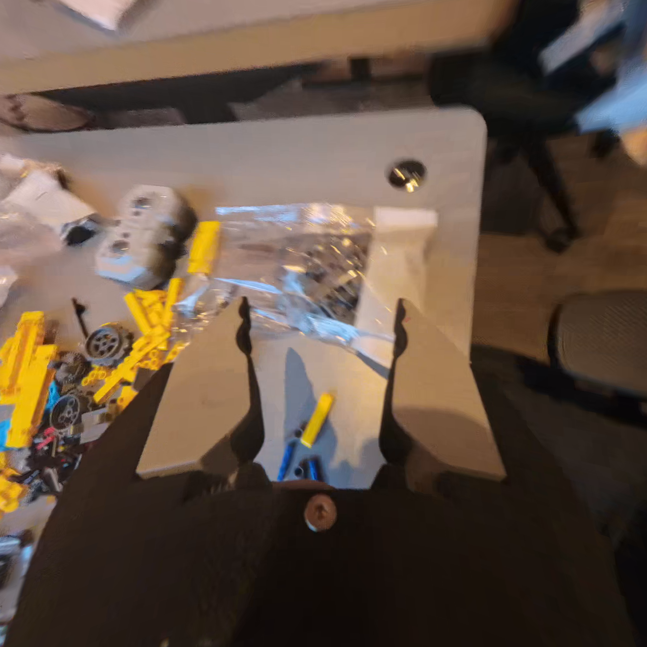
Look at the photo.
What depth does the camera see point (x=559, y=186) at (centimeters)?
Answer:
76.6 cm
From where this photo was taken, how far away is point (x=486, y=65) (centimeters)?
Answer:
54.2 cm
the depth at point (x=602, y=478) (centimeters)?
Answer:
22.4 cm
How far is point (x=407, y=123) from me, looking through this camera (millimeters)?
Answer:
266 mm
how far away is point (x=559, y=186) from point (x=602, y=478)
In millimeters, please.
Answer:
866 mm
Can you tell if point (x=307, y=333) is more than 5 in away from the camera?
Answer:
Yes
